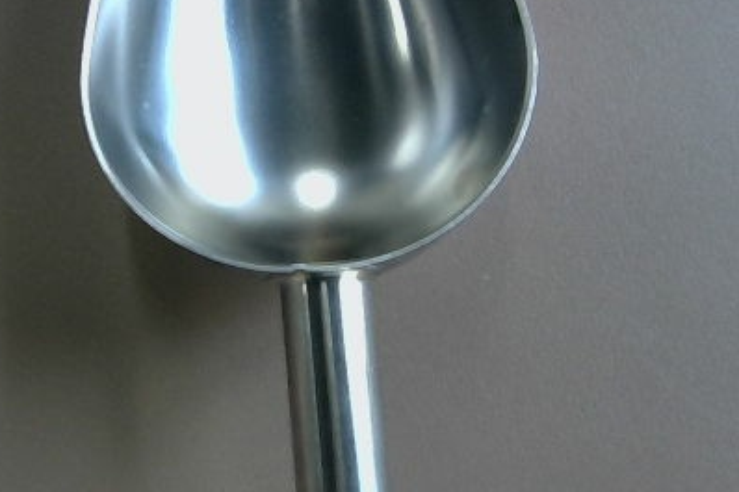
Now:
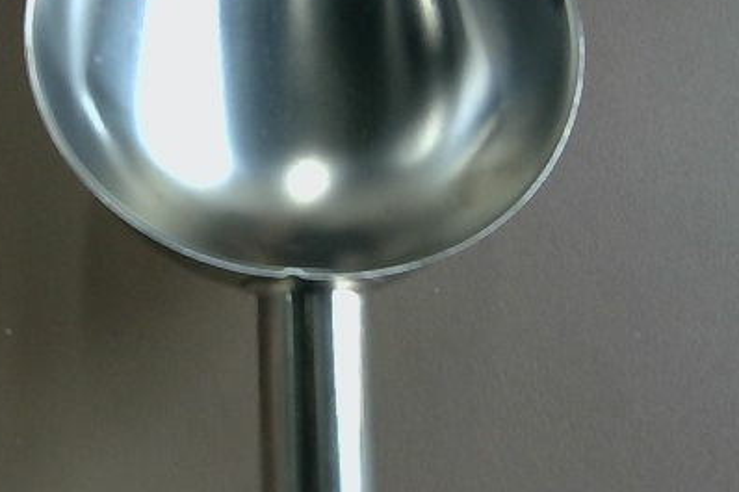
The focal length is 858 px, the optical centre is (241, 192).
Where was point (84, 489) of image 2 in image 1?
out of view
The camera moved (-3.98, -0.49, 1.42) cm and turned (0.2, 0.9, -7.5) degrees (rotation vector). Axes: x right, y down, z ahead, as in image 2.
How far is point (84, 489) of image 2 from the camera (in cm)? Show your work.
In image 1: out of view, so can't triangulate
Depth by eye ≈ 20.2 cm
